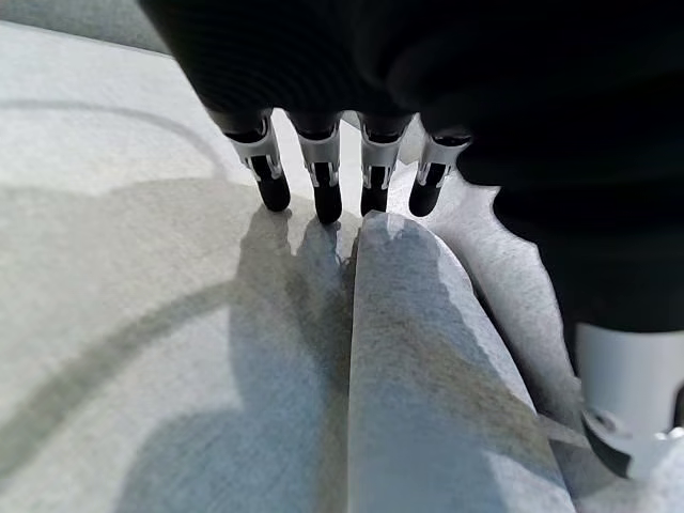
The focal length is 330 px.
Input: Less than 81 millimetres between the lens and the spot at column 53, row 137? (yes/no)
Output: No
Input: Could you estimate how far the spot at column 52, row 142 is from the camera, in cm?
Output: 11.1 centimetres
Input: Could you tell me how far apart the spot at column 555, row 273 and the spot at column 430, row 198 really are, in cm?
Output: 9.2 centimetres
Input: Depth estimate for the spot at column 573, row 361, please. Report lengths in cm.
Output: 7.5 centimetres
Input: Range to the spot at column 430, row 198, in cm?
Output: 15.0 centimetres
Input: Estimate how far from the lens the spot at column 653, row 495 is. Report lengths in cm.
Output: 9.4 centimetres
